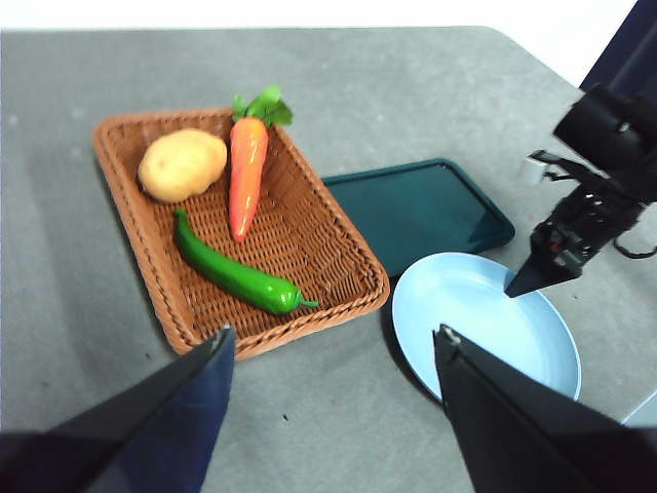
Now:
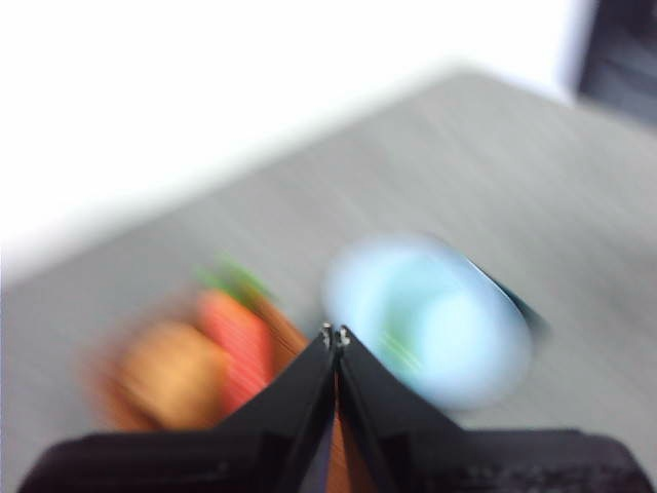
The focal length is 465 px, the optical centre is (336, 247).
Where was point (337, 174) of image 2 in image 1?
[363, 61]
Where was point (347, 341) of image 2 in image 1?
on the gripper
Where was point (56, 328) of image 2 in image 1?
[52, 90]
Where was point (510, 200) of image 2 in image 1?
[515, 139]
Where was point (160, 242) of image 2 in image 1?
[174, 55]
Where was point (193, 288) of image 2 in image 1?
[202, 105]
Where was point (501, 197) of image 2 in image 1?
[508, 134]
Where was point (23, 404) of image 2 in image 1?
[5, 143]
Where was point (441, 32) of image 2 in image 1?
out of view
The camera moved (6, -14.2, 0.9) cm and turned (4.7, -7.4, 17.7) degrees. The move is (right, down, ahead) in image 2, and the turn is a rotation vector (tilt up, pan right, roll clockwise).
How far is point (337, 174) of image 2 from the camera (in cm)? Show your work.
In image 1: (363, 61)
Lens distortion: small
Without the rotation = (363, 61) rotated by (-4.7, 7.4, -17.7) degrees = (370, 94)
Disparity in y = 94 − 174 = -80 px
Pixels from centre = 94 − 247 = -153 px
Depth = (focal length × move down − pixels from centre × move ahead) ÷ disparity = (465 × (-14.2) − (-153) × 0.9) ÷ (-80) = (-6603 − (-137.7)) ÷ (-80) = -6465.3 ÷ (-80) = 80.8 cm
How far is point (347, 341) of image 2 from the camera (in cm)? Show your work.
In image 1: it moves with the camera, so can't triangulate
Depth by eye ≈ 11.7 cm
